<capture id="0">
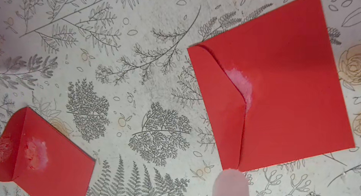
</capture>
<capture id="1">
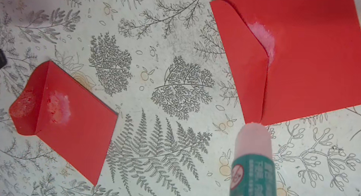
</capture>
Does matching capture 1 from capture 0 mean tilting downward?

yes

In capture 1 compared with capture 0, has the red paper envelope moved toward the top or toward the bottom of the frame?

toward the top

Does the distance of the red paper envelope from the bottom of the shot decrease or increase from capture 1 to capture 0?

decrease

